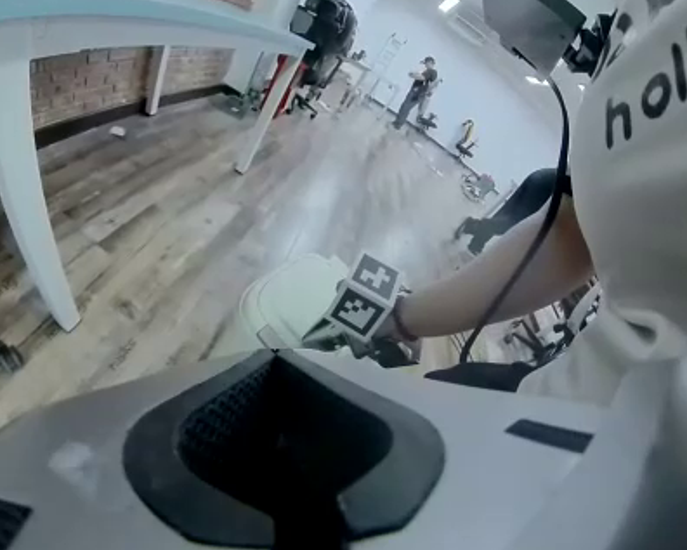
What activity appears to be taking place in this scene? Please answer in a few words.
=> Handling equipment fitted with printed markers
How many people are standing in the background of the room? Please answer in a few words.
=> One person
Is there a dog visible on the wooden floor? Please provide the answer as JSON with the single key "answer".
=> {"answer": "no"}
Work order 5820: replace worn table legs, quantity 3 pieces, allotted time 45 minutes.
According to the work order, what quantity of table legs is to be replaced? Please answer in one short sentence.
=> The work order specifies 3 pieces.
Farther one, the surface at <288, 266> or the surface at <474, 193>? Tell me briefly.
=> I'd go with the surface at <474, 193>.
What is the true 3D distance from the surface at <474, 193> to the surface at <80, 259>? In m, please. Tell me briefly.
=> Estimated: 5.27 metres.
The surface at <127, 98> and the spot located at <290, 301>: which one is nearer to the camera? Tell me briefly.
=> Going with the spot located at <290, 301>.
